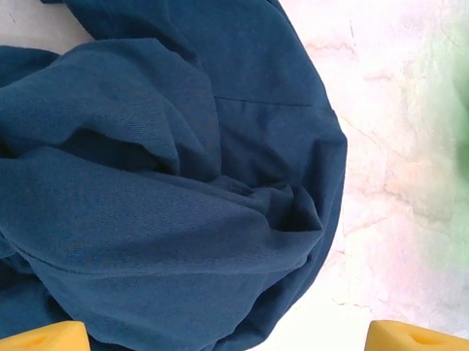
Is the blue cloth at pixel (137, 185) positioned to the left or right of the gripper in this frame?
left
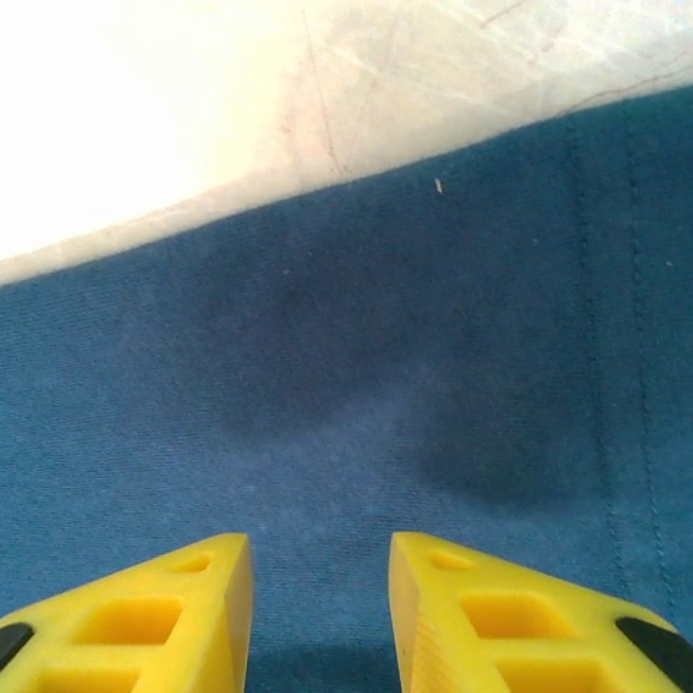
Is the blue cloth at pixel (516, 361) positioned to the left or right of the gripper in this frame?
right
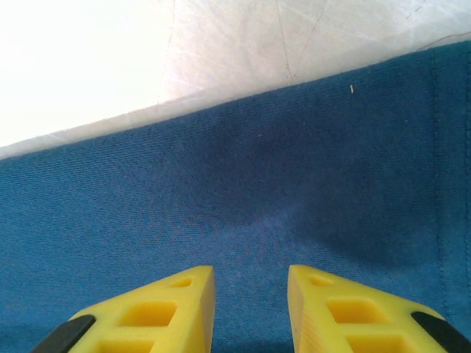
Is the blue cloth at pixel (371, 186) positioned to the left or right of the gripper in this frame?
right
